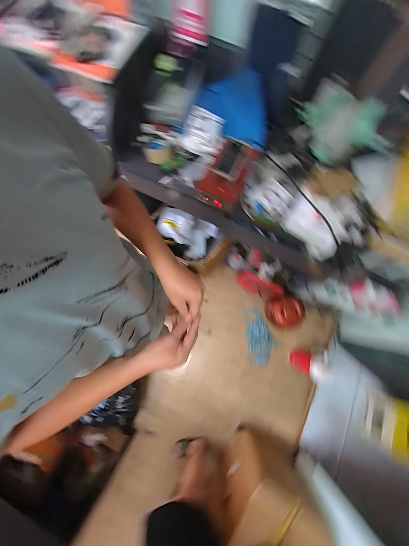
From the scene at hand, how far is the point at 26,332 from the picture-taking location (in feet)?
0.583

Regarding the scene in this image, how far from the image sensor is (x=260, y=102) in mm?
673

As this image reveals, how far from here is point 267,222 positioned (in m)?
0.727

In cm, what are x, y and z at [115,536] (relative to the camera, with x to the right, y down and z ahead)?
(-55.7, 165.5, 114.9)

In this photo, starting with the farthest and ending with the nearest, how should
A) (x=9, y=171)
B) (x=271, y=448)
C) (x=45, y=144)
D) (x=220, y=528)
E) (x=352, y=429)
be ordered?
(x=352, y=429)
(x=271, y=448)
(x=220, y=528)
(x=45, y=144)
(x=9, y=171)

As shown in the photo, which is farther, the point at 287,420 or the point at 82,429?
the point at 287,420

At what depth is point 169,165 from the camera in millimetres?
771

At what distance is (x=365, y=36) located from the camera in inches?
19.82

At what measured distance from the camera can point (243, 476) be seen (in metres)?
1.039

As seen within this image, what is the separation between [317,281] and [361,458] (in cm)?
122.1

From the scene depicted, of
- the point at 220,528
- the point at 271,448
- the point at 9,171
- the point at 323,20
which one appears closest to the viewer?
the point at 9,171

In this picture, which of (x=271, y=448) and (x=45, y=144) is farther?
(x=271, y=448)

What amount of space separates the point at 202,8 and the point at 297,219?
81.0 cm

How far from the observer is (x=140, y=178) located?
771 mm

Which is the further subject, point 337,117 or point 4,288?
point 337,117

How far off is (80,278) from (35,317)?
55 mm

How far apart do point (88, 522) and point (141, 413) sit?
2.405ft

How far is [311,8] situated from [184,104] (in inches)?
18.90

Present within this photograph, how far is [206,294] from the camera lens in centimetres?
144.1

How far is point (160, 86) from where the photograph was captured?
2.383 ft

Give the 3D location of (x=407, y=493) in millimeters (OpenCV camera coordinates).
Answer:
(1102, 1195, 988)

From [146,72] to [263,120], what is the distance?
1.585 feet

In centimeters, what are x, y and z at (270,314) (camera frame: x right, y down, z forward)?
(47.2, 29.8, 130.0)
